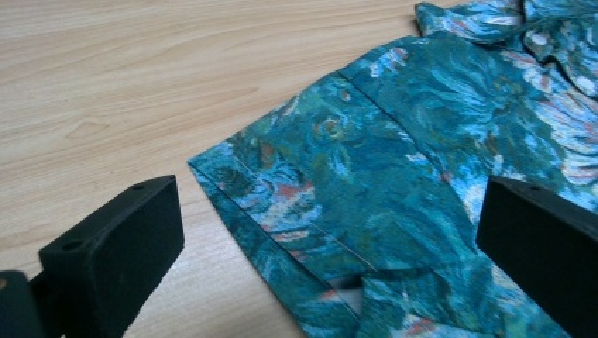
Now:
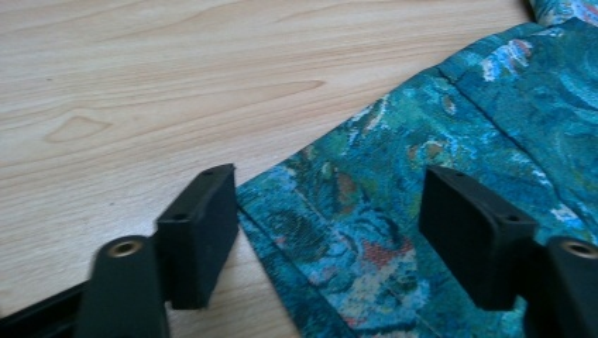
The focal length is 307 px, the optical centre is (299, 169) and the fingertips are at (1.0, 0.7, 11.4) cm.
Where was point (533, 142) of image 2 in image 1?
[401, 115]
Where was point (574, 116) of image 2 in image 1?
[434, 96]
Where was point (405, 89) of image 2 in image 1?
[312, 87]
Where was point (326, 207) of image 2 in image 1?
[253, 164]
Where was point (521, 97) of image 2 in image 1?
[398, 87]
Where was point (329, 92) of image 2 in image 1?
[261, 94]
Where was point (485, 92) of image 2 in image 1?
[371, 85]
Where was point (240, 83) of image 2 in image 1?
[198, 93]
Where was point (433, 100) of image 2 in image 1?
[333, 93]
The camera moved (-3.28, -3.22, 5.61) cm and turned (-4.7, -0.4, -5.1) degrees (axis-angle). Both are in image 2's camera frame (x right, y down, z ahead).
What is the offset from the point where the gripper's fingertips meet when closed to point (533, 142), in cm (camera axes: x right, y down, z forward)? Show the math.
Match in image 1: (401, 115)
Lens distortion: small
Without the rotation = (401, 115) rotated by (4.7, 0.4, 5.1) degrees = (411, 98)
Parallax in x = 411 - 533 = -122 px
Pixels from centre = 411 - 299 = 112 px
Depth = (focal length * move right - pixels from centre * move ahead) / parallax = (307 * (-3.28) - 112 * 5.61) / (-122) = (-1006.96 - 628.32) / (-122) = -1635.28 / (-122) = 13.4 cm
Right of the camera = (x - centre x) * depth / focal length = (533 - 299) * 13.4 / 307 = 10.2 cm
Down from the camera = (y - centre y) * depth / focal length = (142 - 169) * 13.4 / 307 = -1.2 cm
From the fingertips = (right, down, depth) - fingertips = (10.2, -1.2, 13.4) - (1.0, 0.7, 11.4) = (9.2, -1.9, 2.0) cm
Is that point where the fingertips would close? no
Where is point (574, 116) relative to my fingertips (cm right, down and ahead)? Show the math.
Match in image 1: (434, 96)
Lens distortion: small
Without the rotation = (434, 96) rotated by (4.7, 0.4, 5.1) degrees = (447, 81)
Parallax in x = 447 - 574 = -127 px
Pixels from centre = 447 - 299 = 148 px
Depth = (focal length * move right - pixels from centre * move ahead) / parallax = (307 * (-3.28) - 148 * 5.61) / (-127) = (-1006.96 - 830.28) / (-127) = -1837.24 / (-127) = 14.5 cm
Right of the camera = (x - centre x) * depth / focal length = (574 - 299) * 14.5 / 307 = 13.0 cm
Down from the camera = (y - centre y) * depth / focal length = (116 - 169) * 14.5 / 307 = -2.5 cm
From the fingertips = (right, down, depth) - fingertips = (13.0, -2.5, 14.5) - (1.0, 0.7, 11.4) = (12.0, -3.2, 3.1) cm
Is that point where the fingertips would close? no
